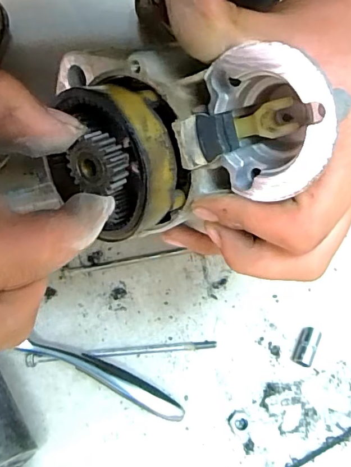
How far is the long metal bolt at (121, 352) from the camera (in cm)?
29.2
